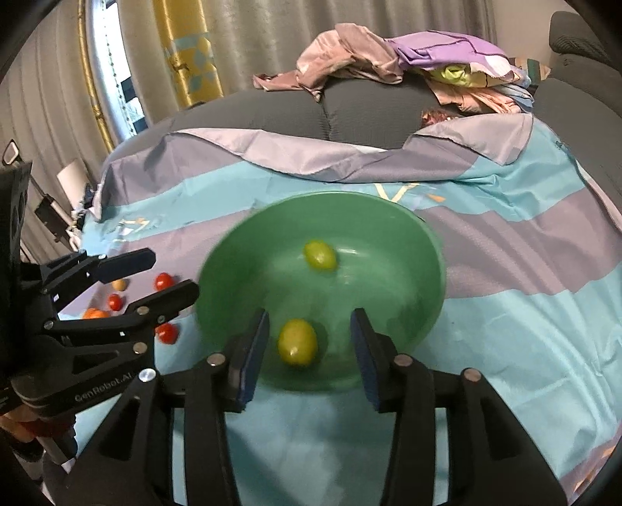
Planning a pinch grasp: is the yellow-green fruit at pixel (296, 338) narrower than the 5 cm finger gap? Yes.
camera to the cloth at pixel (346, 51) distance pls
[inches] 14.8 in, roughly.
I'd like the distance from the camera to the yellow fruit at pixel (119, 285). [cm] Its depth is about 30.5 cm.
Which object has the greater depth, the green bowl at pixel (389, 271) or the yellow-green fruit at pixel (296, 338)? The green bowl lies farther out.
